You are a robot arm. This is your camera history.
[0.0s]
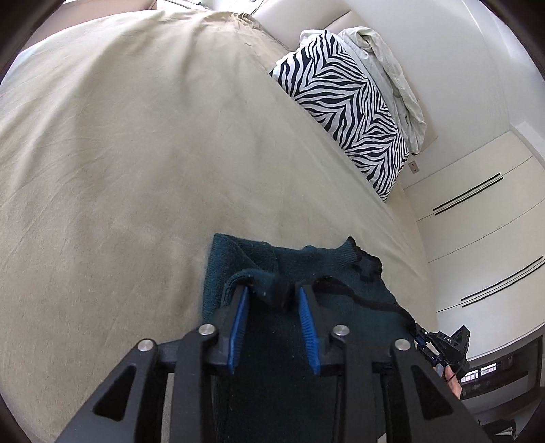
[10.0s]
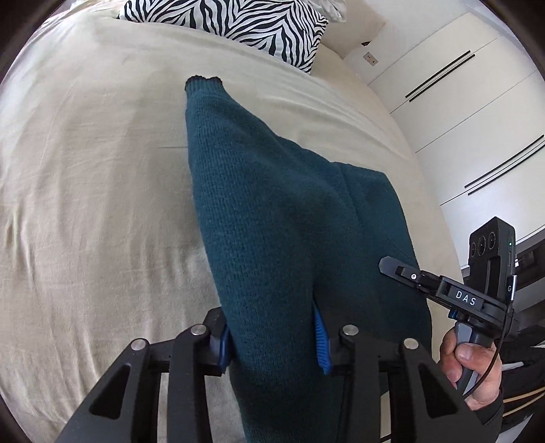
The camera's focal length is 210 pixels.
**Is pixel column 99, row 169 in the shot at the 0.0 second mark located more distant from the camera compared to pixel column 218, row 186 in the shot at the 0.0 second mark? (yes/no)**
no

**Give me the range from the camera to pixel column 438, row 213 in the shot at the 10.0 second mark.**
about 55.6 cm

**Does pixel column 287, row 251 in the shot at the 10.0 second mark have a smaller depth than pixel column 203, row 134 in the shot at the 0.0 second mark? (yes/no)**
yes

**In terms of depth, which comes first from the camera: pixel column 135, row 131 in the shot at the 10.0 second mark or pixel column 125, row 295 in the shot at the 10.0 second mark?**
pixel column 125, row 295 in the shot at the 10.0 second mark

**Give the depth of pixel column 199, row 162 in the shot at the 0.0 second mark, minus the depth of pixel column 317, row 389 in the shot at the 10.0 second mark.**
8.7 cm

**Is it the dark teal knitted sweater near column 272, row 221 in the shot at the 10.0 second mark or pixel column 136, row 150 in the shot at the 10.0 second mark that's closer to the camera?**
the dark teal knitted sweater near column 272, row 221 in the shot at the 10.0 second mark

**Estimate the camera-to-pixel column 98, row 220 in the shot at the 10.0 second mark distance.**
about 9.1 cm

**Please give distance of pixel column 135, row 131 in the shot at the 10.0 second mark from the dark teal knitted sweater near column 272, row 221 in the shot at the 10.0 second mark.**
about 13.5 cm

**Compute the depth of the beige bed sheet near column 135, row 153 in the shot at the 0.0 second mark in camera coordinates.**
about 12.4 cm

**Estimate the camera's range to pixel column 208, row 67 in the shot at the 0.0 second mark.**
about 24.1 cm

